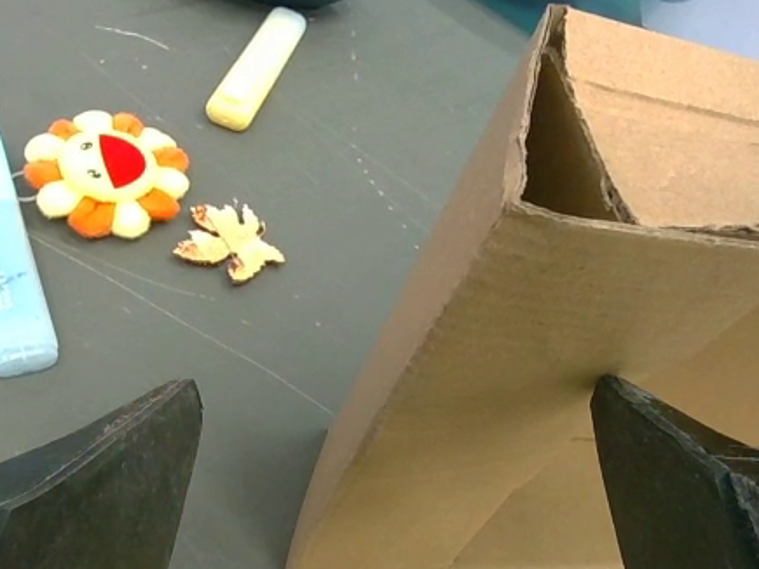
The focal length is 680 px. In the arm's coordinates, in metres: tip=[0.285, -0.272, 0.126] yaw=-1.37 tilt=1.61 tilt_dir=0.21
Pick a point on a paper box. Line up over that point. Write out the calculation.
Paper box: at (632, 224)
Spot straight below the gripper: (391, 396)
Offset right in the picture ~ 0.022 m
Offset up in the picture ~ -0.003 m
Picture right, in the arm's axes = (cos(yaw), sin(yaw)) = (cos(-1.37), sin(-1.37)) = (0.199, -0.980)
Picture up, in the arm's axes = (-sin(yaw), cos(yaw)) = (0.980, 0.199)
Move = offset right * picture right + offset up * picture up = 0.022 * (0.199, -0.980) + (-0.003) * (0.980, 0.199) = (0.001, -0.022) m
Target = tip + move = (0.285, -0.272) + (0.001, -0.022) = (0.286, -0.294) m
Length of the move = sqrt(0.001**2 + (-0.022)**2) = 0.022 m
Lined up to begin with (within 0.02 m)? 0.022 >= 0.02, so no
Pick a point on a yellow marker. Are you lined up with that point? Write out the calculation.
Yellow marker: at (245, 88)
Spot straight below the gripper: (391, 396)
Offset right in the picture ~ -0.057 m
Offset up in the picture ~ 0.240 m
Picture right, in the arm's axes = (cos(yaw), sin(yaw)) = (cos(-1.37), sin(-1.37)) = (0.199, -0.980)
Picture up, in the arm's axes = (-sin(yaw), cos(yaw)) = (0.980, 0.199)
Move = offset right * picture right + offset up * picture up = -0.057 * (0.199, -0.980) + 0.240 * (0.980, 0.199) = (0.224, 0.104) m
Target = tip + move = (0.285, -0.272) + (0.224, 0.104) = (0.509, -0.168) m
Length of the move = sqrt(0.224**2 + 0.104**2) = 0.247 m
Lined up (within 0.02 m)? 0.247 >= 0.02, so no
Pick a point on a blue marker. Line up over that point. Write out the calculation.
Blue marker: at (4, 285)
Spot straight below the gripper: (391, 396)
Offset right in the picture ~ -0.121 m
Offset up in the picture ~ 0.084 m
Picture right, in the arm's axes = (cos(yaw), sin(yaw)) = (cos(-1.37), sin(-1.37)) = (0.199, -0.980)
Picture up, in the arm's axes = (-sin(yaw), cos(yaw)) = (0.980, 0.199)
Move = offset right * picture right + offset up * picture up = -0.121 * (0.199, -0.980) + 0.084 * (0.980, 0.199) = (0.058, 0.135) m
Target = tip + move = (0.285, -0.272) + (0.058, 0.135) = (0.343, -0.137) m
Length of the move = sqrt(0.058**2 + 0.135**2) = 0.147 m
Lined up to begin with (within 0.02 m)? 0.147 >= 0.02, so no
